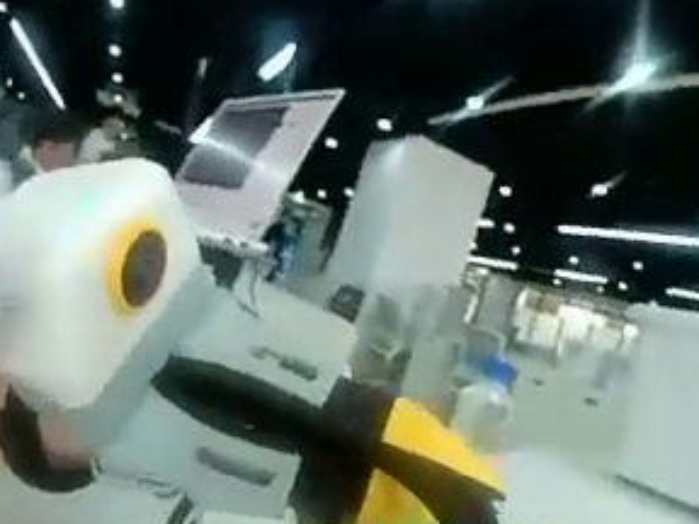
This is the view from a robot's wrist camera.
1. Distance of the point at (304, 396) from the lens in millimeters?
172 millimeters
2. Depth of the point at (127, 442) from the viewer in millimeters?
145 millimeters
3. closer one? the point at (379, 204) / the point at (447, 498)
the point at (447, 498)
